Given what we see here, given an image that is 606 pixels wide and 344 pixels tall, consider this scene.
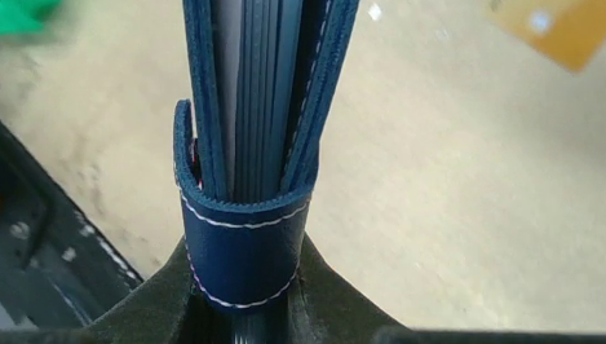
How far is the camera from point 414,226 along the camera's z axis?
0.29 m

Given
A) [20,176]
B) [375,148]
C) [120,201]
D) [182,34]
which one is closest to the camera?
[375,148]

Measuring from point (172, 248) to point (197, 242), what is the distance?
293 millimetres

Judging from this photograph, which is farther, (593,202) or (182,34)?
(182,34)

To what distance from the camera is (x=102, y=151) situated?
39.8 centimetres

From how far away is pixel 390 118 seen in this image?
29.1 cm

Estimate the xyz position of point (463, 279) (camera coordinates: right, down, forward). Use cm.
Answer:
(7.6, 5.2, 27.8)

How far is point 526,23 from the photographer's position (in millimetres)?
258

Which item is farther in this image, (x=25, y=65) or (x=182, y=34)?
(x=25, y=65)

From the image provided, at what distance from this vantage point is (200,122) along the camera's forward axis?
7.7 cm

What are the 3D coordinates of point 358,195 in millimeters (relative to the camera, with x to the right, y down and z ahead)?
(29, 13, 302)

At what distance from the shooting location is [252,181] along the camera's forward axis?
3.26 inches

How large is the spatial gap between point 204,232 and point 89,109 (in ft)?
1.16

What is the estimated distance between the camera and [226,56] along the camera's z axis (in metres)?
0.07

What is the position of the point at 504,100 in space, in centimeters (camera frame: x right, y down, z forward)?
(9.1, -3.3, 26.4)

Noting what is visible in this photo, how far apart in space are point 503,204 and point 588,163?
39 millimetres

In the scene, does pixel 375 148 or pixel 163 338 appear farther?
pixel 375 148

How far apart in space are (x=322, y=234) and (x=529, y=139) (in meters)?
0.12

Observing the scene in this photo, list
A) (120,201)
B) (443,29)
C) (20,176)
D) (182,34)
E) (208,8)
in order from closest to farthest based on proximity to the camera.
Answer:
(208,8) < (443,29) < (182,34) < (120,201) < (20,176)

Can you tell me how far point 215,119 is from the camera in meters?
0.08

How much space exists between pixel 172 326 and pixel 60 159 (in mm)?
388

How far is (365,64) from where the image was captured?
296 mm
